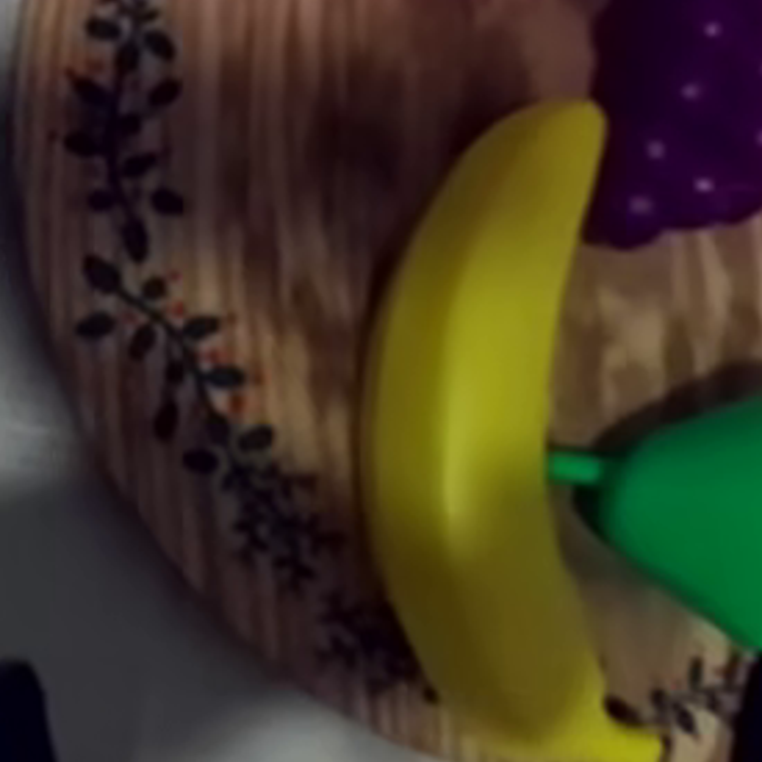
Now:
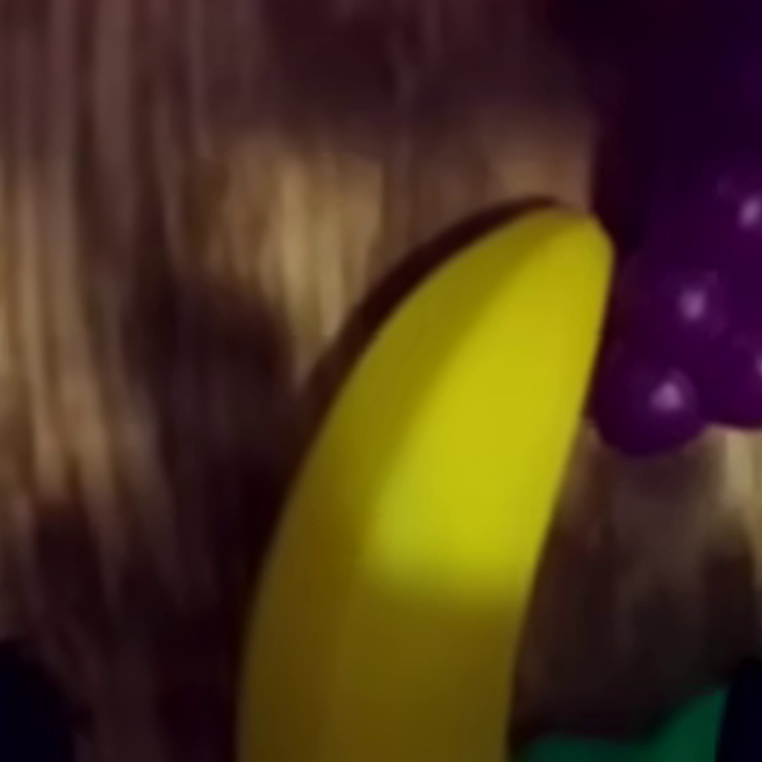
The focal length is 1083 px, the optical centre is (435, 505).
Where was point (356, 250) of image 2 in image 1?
[448, 116]
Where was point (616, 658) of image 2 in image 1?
[601, 408]
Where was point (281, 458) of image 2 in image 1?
[395, 233]
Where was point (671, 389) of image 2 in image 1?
[642, 200]
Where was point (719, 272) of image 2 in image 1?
[671, 130]
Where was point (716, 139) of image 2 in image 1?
[671, 53]
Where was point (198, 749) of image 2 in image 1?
[325, 418]
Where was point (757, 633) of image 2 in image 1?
[697, 410]
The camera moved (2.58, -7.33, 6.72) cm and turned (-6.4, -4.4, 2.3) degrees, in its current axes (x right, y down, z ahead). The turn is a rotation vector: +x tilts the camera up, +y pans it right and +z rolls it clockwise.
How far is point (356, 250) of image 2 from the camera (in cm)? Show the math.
Match in image 1: (448, 116)
Lens distortion: too large to triangulate
Depth by eye ≈ 14.0 cm
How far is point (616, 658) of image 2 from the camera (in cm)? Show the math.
Match in image 1: (601, 408)
Lens distortion: small
Corrected for the turn = (601, 408) rotated by (6.4, 4.4, -2.3) degrees = (684, 273)
Parallax in y = 273 − 658 = -385 px
Pixels from centre = 273 − 505 = -232 px
Depth = (focal length × move down − pixels from centre × move ahead) / parallax = (1083 × (-7.33) − (-232) × 6.72) / (-385) = (-7938.39 − (-1559.04)) / (-385) = -6379.35 / (-385) = 16.6 cm
